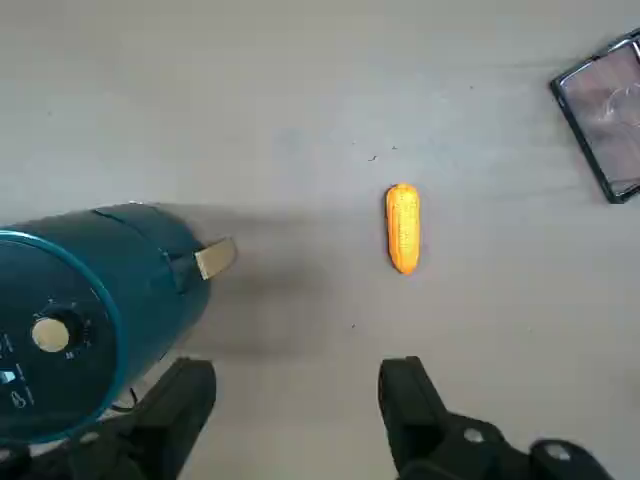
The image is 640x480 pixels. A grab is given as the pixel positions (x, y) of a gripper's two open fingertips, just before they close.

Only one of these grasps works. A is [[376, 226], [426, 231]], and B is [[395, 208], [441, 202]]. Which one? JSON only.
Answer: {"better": "A", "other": "finger_hits_object"}

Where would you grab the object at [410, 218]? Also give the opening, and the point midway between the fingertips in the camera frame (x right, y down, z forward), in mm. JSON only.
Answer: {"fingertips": [[380, 229], [423, 227]], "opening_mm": 64, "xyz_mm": [119, -23, 585]}

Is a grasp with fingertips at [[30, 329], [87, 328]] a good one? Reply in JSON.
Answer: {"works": true}

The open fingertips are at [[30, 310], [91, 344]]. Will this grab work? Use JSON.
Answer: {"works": true}

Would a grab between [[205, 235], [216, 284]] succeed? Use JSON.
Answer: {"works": true}

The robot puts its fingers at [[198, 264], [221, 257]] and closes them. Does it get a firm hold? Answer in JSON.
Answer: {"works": false, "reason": "blocked"}

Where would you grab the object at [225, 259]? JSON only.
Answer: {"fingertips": [[201, 241], [218, 279]]}

